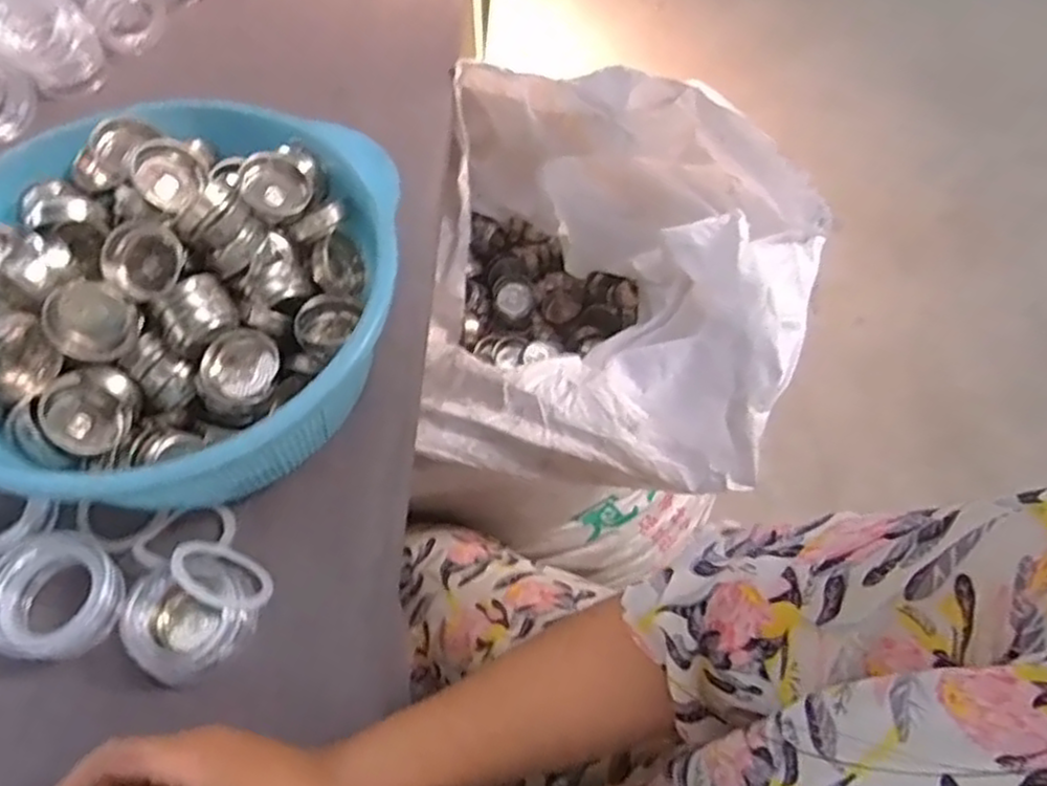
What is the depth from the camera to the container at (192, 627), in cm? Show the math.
Edges: (118, 623), (256, 622)
Physical size parallel to the image plane ~ 8.0 cm
Size in the image = sqrt((256 - 118)**2 + (623 - 622)**2) = 138 px
Focal length ~ 740 px
Depth = focal length * physical size / size in the image = 740 * 8.0 / 138 = 42.9 cm
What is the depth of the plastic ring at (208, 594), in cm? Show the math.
Edges: (172, 552), (269, 600)
Physical size parallel to the image plane ~ 6.3 cm
Size in the image = sqrt((269 - 172)**2 + (600 - 552)**2) = 108 px
Depth = focal length * physical size / size in the image = 740 * 6.3 / 108 = 43.2 cm
